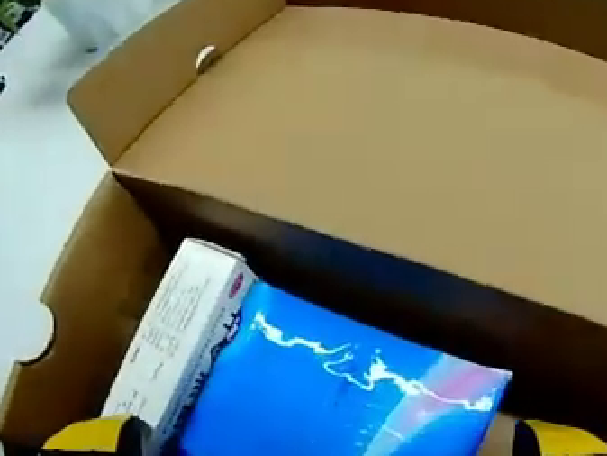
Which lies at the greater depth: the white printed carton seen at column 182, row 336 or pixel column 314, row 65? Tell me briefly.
Farther: pixel column 314, row 65

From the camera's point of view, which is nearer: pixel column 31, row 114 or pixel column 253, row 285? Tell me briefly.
Pixel column 253, row 285 is closer.

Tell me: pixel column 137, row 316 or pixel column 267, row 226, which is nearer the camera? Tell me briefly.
It's pixel column 267, row 226.

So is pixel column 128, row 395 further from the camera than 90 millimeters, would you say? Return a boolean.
true

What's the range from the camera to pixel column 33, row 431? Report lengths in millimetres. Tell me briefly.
Roughly 116 millimeters from the viewpoint.

